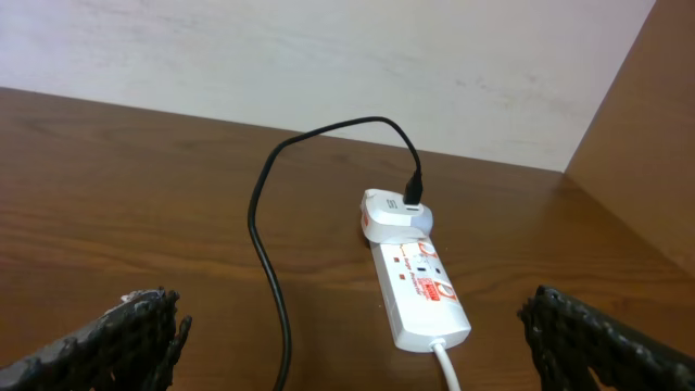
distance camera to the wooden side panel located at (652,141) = 53.4 cm
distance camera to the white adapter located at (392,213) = 34.3 cm
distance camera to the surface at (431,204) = 48.2 cm
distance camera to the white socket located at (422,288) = 30.5 cm
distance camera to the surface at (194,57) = 53.7 cm
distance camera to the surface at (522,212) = 51.0 cm
